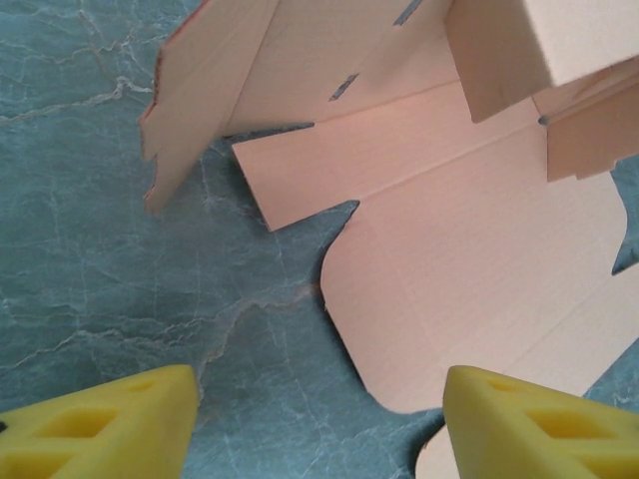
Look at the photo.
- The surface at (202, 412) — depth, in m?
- roughly 0.135 m
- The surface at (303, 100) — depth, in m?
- roughly 0.142 m
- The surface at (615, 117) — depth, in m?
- roughly 0.189 m
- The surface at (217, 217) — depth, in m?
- roughly 0.149 m
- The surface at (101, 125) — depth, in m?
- roughly 0.140 m
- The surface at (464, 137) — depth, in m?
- roughly 0.206 m
